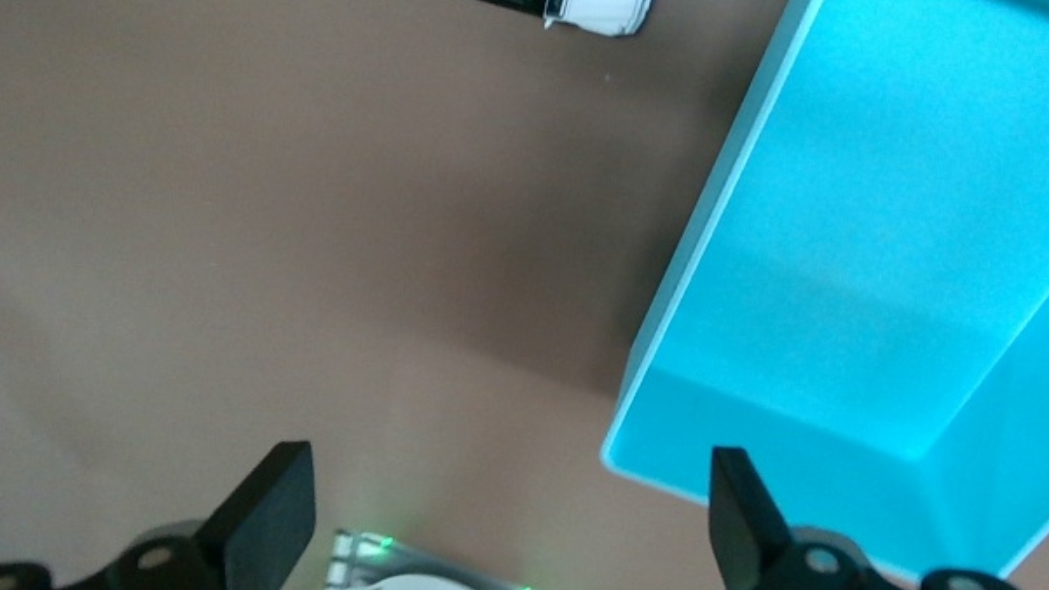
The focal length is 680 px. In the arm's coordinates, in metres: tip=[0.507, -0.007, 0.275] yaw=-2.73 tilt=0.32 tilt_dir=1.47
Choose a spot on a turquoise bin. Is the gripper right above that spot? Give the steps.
Turquoise bin: at (882, 315)
Spot straight below the gripper: (613, 141)
Gap right in the picture ≈ 0.177 m
Gap up in the picture ≈ -0.110 m
Picture right, in the arm's axes = (cos(yaw), sin(yaw)) = (cos(-2.73), sin(-2.73)) = (-0.916, -0.400)
Picture up, in the arm's axes = (-sin(yaw), cos(yaw)) = (0.400, -0.916)
Move = gap right × picture right + gap up × picture up = 0.177 × (-0.916, -0.400) + (-0.110) × (0.400, -0.916) = (-0.206, 0.030) m
Goal = tip + move = (0.507, -0.007) + (-0.206, 0.030) = (0.301, 0.023) m
Length of the move = √((-0.206)² + 0.030²) = 0.208 m
Lined up (within 0.02 m)? 0.208 ≥ 0.02, so no
